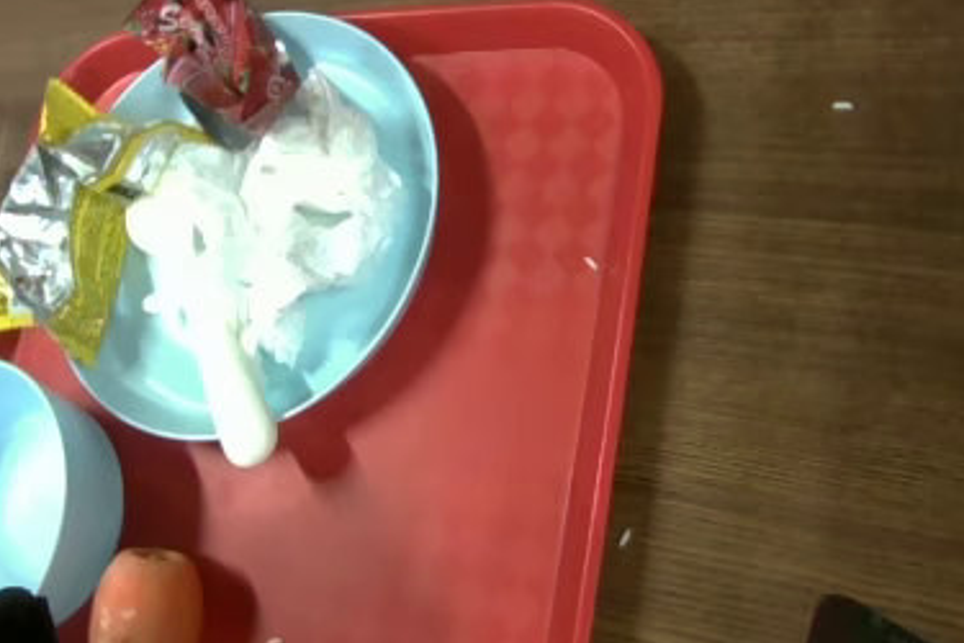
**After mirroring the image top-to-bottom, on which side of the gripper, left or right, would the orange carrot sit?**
left

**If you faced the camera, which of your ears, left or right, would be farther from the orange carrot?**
left

